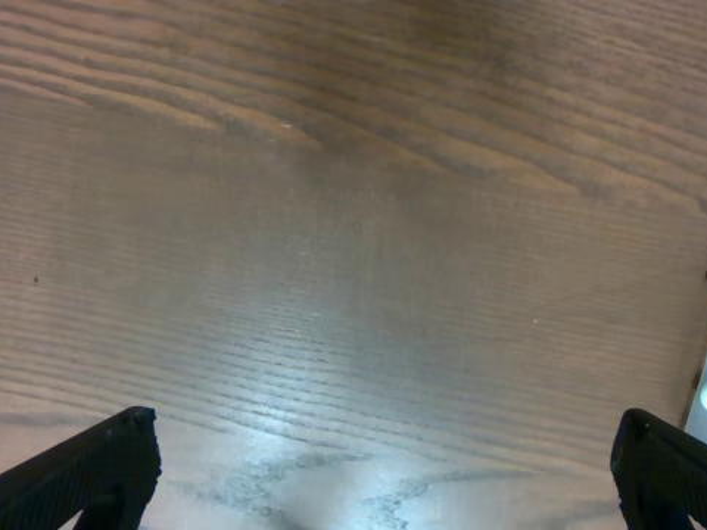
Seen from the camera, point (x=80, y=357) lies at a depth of 0.29 metres.
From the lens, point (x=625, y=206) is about 0.29 metres away.
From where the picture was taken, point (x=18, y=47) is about 0.28 metres away.
